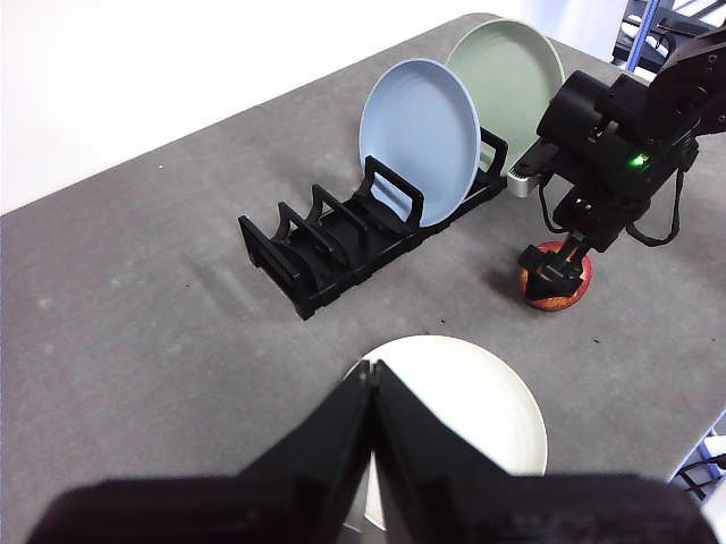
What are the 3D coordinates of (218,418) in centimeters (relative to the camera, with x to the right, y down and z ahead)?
(-15.3, 14.6, 51.8)

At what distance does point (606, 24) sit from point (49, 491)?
5.190 ft

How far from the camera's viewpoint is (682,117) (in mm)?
375

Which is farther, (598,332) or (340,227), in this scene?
(340,227)

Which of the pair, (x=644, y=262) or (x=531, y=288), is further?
(x=644, y=262)

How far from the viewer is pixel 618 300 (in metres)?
0.600

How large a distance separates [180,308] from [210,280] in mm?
51

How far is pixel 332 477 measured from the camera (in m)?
0.078

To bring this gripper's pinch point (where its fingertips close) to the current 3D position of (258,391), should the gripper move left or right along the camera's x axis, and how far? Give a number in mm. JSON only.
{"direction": "left", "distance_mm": 118}

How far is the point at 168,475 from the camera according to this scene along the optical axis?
0.484m

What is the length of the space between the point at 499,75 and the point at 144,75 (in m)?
0.500

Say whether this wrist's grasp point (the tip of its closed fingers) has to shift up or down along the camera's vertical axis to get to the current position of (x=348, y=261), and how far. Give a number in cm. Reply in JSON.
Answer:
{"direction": "up", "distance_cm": 4.1}

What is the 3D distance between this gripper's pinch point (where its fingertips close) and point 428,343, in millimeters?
428

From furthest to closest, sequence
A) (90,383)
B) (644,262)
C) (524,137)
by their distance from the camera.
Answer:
(524,137) > (644,262) > (90,383)

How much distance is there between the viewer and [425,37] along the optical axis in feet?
3.400

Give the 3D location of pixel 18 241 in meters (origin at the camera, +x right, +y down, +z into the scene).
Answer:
(-0.470, -0.042, 0.690)

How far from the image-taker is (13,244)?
2.255 feet

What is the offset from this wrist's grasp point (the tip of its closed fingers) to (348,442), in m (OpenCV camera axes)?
(-0.004, 0.003, -0.043)

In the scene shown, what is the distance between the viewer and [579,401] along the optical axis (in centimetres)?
52.0

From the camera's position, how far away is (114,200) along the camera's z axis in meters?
0.742

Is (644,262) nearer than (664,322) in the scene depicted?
No

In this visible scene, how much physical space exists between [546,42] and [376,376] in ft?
2.056

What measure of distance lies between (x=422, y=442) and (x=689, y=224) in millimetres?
721

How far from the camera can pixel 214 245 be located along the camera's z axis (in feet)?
2.220

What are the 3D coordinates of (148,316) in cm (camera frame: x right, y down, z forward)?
(-26.0, 5.1, 60.3)

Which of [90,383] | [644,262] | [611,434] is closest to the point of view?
[611,434]

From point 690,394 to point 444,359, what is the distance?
0.810 feet
